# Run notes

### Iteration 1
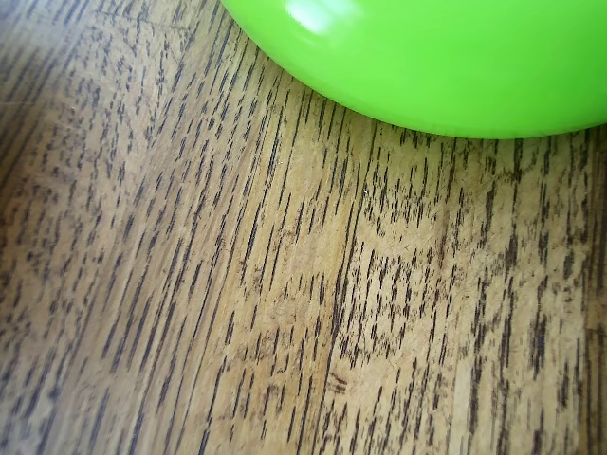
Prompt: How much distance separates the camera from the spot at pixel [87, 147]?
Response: 80 mm


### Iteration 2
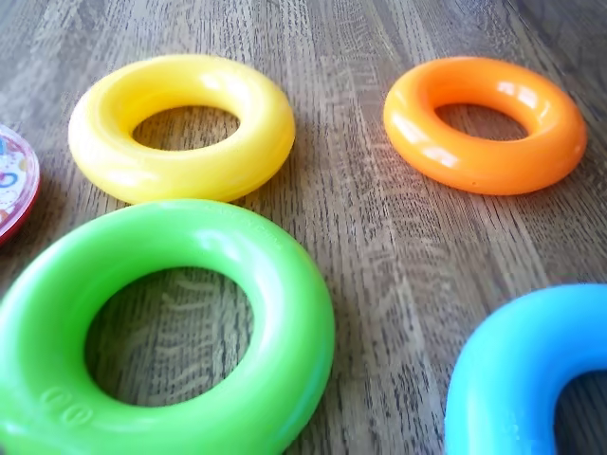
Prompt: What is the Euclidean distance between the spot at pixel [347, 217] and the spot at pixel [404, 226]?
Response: 21 mm

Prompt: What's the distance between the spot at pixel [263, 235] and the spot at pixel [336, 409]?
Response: 50 mm

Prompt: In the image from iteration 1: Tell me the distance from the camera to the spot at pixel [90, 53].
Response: 87 mm


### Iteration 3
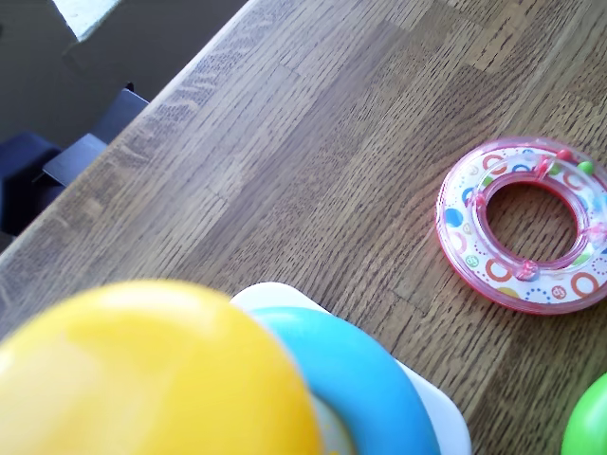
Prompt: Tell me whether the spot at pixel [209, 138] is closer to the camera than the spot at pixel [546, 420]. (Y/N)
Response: N


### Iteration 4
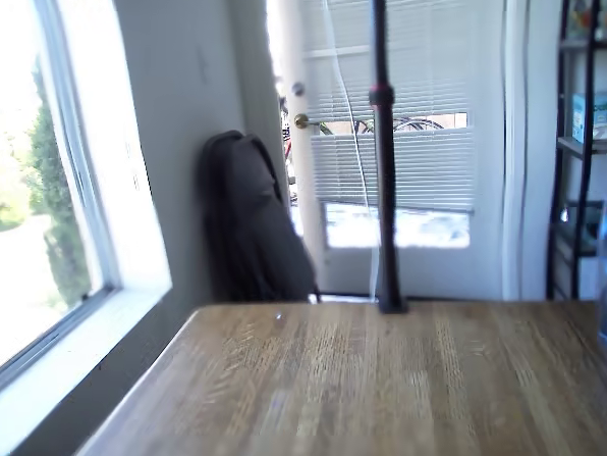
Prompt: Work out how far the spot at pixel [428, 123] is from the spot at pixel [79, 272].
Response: 1105 mm

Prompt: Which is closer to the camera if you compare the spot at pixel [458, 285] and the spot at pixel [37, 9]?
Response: the spot at pixel [37, 9]

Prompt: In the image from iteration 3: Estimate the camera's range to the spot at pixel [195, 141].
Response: 282 mm

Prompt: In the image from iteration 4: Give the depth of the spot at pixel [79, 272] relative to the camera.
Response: 1105 mm


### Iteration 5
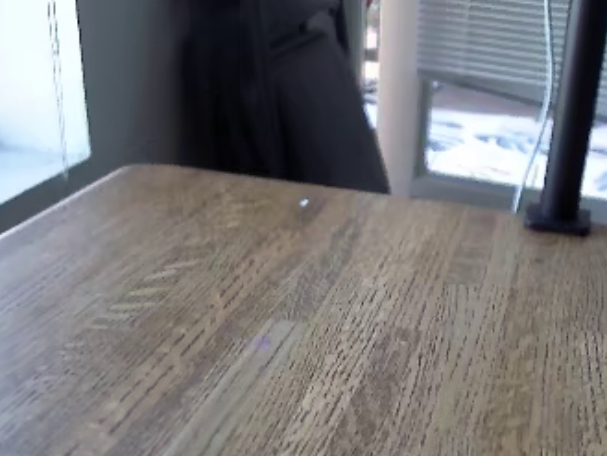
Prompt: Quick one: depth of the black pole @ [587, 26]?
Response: 587 mm

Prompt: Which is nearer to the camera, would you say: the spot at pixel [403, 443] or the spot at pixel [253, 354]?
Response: the spot at pixel [403, 443]

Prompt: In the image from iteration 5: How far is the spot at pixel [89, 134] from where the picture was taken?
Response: 1081 mm

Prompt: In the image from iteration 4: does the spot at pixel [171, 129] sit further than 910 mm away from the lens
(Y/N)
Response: Y

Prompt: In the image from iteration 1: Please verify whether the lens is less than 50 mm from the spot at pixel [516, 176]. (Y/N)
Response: N

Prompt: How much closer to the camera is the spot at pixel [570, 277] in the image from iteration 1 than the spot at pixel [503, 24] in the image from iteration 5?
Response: 1535 mm

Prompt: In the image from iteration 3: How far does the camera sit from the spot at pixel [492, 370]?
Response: 220 mm

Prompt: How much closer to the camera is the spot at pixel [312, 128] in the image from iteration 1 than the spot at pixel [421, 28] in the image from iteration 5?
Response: 1578 mm

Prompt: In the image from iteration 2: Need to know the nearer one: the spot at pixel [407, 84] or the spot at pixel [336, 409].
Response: the spot at pixel [336, 409]

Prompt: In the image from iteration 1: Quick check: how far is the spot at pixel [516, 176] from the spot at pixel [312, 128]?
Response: 31 mm

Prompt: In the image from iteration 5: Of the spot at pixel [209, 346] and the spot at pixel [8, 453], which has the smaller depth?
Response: the spot at pixel [8, 453]

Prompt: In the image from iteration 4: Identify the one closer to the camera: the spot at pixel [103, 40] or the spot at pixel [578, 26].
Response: the spot at pixel [103, 40]

